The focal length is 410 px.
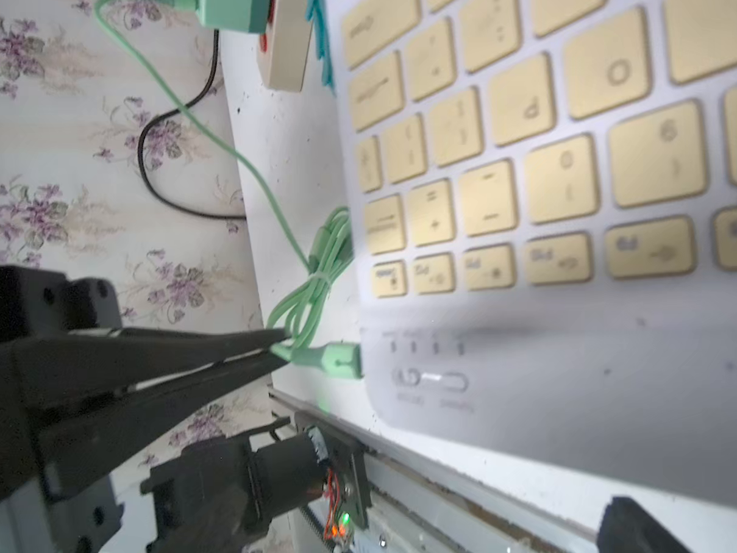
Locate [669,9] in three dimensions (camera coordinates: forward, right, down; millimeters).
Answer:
(66, 52, -43)

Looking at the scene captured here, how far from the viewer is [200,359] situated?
16.6 centimetres

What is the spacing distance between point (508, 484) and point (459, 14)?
187 mm

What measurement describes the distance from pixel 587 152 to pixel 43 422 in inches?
7.09

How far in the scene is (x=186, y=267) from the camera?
0.73 m

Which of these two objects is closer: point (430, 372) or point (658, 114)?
point (658, 114)

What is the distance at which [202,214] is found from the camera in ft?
2.45

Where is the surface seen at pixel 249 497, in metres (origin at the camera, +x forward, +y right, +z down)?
(0.386, -0.107, 0.189)

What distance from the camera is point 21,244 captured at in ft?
2.10

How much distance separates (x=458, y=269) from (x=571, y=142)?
3.7 centimetres

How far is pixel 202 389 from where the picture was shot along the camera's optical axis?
167mm

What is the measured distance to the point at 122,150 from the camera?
0.71 m

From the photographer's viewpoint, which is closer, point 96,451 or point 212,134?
point 96,451

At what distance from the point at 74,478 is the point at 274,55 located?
30.6 cm

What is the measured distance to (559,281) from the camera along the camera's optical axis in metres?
0.08

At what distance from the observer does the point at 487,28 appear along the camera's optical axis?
0.301ft

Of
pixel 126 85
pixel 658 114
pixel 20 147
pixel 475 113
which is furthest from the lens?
pixel 126 85

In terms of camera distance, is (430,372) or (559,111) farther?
(430,372)

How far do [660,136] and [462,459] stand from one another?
0.654 feet

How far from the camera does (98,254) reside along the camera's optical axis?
0.68 m

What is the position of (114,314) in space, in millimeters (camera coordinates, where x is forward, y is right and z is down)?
(203, -116, 17)

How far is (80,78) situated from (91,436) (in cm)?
73.1

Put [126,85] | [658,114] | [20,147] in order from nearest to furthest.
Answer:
[658,114] → [20,147] → [126,85]
